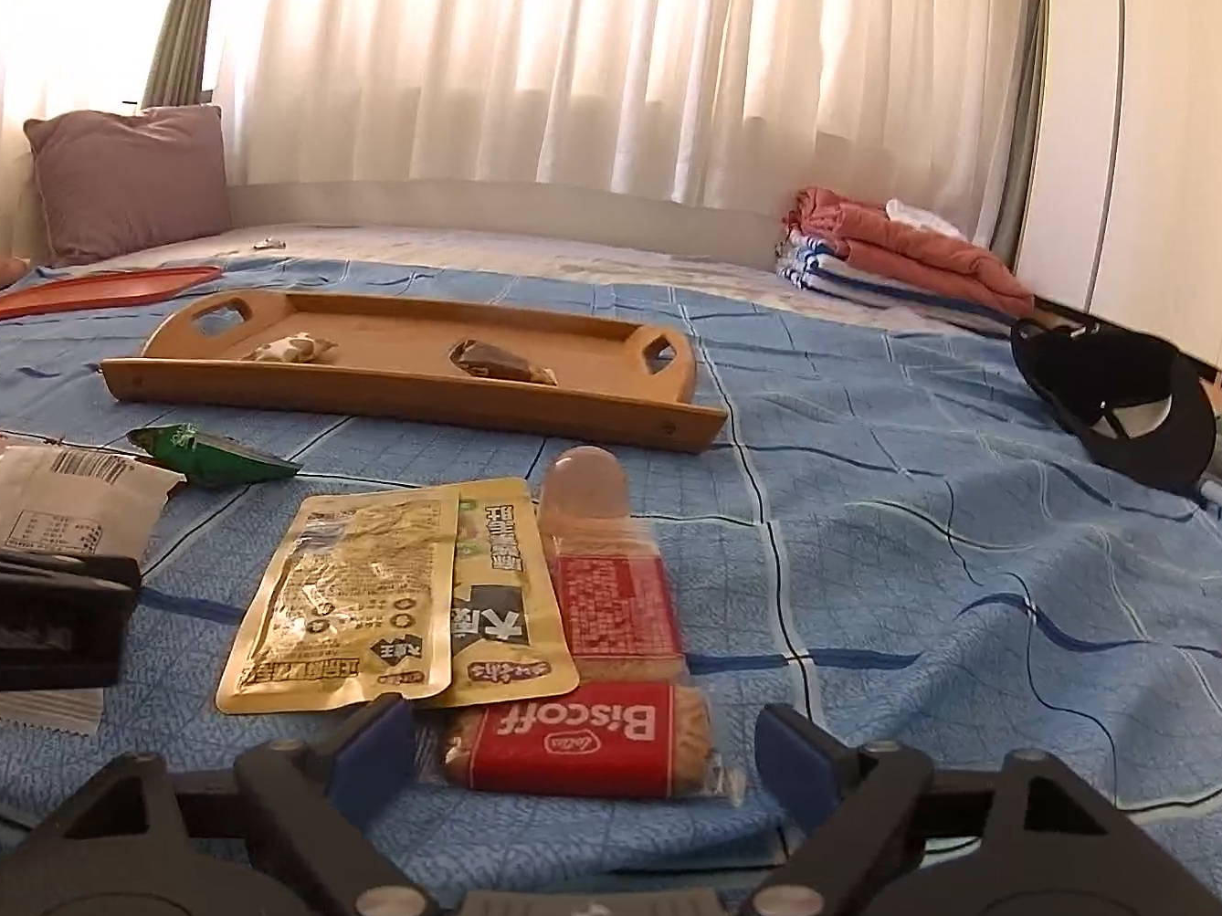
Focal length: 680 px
> True or false: from the camera, it is false that the pink jelly cup is right of the black cap seen at (1121, 402)?
A) false
B) true
B
> Two claims: the pink jelly cup is to the left of the black cap seen at (1121, 402), or the pink jelly cup is to the right of the black cap seen at (1121, 402), from the camera's view. Which direction appears in the true claim: left or right?
A) left
B) right
A
> If the photo is cropped starting at the lower edge, would the red Biscoff packet seen at (578, 740) be removed before the pink jelly cup?
A) yes
B) no
A
> If the pink jelly cup gets picked up only if it is not closer to the camera than the black cap seen at (1121, 402), does the pink jelly cup get picked up?
A) no
B) yes
A
